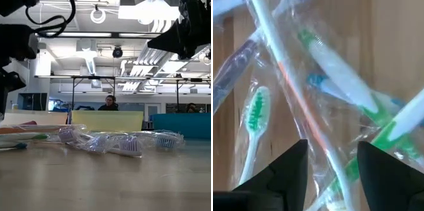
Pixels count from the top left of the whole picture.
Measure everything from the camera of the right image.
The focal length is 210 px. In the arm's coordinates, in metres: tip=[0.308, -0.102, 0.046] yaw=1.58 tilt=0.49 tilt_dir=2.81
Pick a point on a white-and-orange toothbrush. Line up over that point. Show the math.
White-and-orange toothbrush: at (313, 128)
Going straight down, the gripper lands at: (322, 151)
Error right in the picture ≈ -0.006 m
Error up in the picture ≈ 0.014 m
Picture right, in the arm's axes = (cos(yaw), sin(yaw)) = (cos(1.58), sin(1.58)) = (-0.009, 1.000)
Picture up, in the arm's axes = (-sin(yaw), cos(yaw)) = (-1.000, -0.009)
Move = error right * picture right + error up * picture up = -0.006 * (-0.009, 1.000) + 0.014 * (-1.000, -0.009) = (-0.014, -0.006) m
New position = tip + move = (0.308, -0.102) + (-0.014, -0.006) = (0.294, -0.108) m
Distance to move = sqrt((-0.014)^2 + (-0.006)^2) = 0.015 m
Lined up before moving (within 0.02 m)? 0.015 < 0.02, so yes
